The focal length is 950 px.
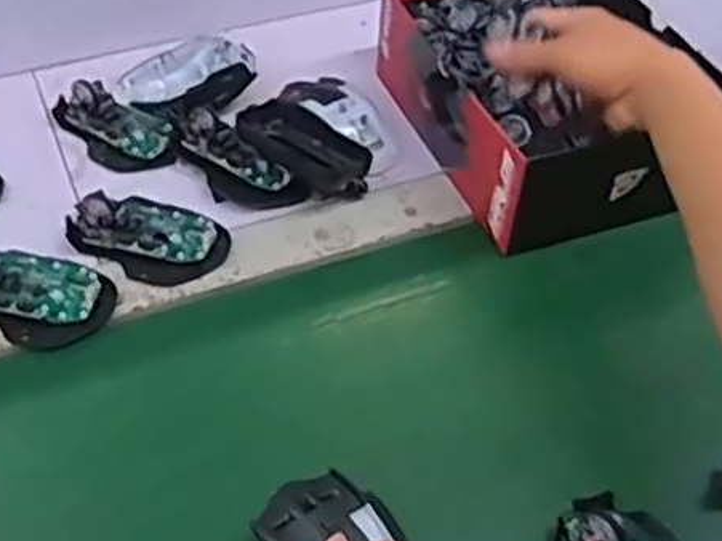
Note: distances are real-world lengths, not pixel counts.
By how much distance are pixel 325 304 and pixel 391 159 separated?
147 mm

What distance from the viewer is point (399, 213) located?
70.3cm

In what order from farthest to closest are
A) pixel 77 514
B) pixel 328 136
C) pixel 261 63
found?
pixel 261 63 → pixel 328 136 → pixel 77 514

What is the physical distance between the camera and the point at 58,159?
72.9 centimetres

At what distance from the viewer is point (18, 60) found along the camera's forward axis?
2.795ft

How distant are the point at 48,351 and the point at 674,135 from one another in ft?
1.339

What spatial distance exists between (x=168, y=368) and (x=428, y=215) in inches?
8.77

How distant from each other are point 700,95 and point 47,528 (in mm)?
458

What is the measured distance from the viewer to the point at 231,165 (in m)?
0.712

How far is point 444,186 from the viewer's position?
72.7 cm

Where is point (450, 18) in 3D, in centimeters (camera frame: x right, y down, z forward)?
(7.3, -20.6, 77.8)

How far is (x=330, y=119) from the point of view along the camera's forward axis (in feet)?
2.379

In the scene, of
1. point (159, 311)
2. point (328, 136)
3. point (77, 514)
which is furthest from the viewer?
point (328, 136)

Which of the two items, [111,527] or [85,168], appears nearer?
[111,527]

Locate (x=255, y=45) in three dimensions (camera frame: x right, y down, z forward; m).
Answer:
(-0.093, -0.198, 0.831)

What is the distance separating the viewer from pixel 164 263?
2.133 ft

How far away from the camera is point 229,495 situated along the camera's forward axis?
0.606 metres

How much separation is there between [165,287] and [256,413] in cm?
10.7

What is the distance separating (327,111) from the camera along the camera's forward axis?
728 mm

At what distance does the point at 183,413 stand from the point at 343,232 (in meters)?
0.176

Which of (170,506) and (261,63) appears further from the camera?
(261,63)

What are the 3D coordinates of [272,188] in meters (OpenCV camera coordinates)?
(-0.066, -0.061, 0.702)
